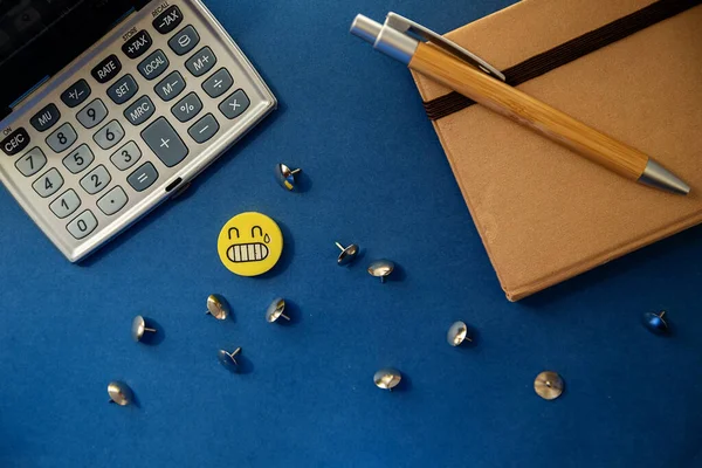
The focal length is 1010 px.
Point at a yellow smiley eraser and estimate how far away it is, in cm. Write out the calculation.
Location: (249, 243)
Opposite edges: (220, 259), (280, 229)
Size in pixels = sqrt((280 - 220)**2 + (259 - 229)**2) = 67 px
True size ~ 2.6 cm
Depth = focal length * true size / size in pixels = 1010 * 2.6 / 67 = 39.2 cm
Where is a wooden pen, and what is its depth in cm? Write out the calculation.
Location: (508, 97)
Opposite edges: (356, 18), (686, 193)
Size in pixels = sqrt((686 - 356)**2 + (193 - 18)**2) = 374 px
True size ~ 13.3 cm
Depth = focal length * true size / size in pixels = 1010 * 13.3 / 374 = 35.9 cm
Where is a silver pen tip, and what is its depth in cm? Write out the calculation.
Location: (662, 179)
Opposite edges: (644, 170), (689, 192)
Size in pixels = sqrt((689 - 644)**2 + (192 - 170)**2) = 50 px
True size ~ 1.8 cm
Depth = focal length * true size / size in pixels = 1010 * 1.8 / 50 = 36.4 cm
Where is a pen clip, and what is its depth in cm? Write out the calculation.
Location: (441, 43)
Opposite edges: (387, 15), (506, 78)
Size in pixels = sqrt((506 - 387)**2 + (78 - 15)**2) = 135 px
True size ~ 4.8 cm
Depth = focal length * true size / size in pixels = 1010 * 4.8 / 135 = 35.9 cm
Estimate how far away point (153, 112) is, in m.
0.381
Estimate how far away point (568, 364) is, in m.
0.385
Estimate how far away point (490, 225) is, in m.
0.373
